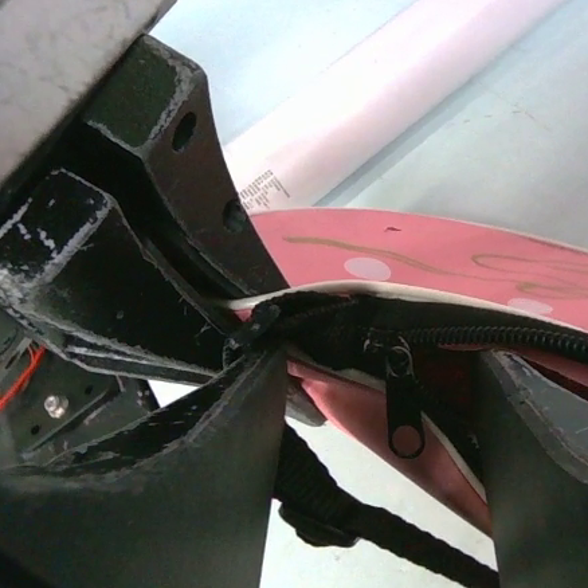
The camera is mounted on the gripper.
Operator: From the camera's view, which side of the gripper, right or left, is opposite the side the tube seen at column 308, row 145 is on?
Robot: right
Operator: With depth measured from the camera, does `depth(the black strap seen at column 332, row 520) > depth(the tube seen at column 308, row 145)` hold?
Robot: no
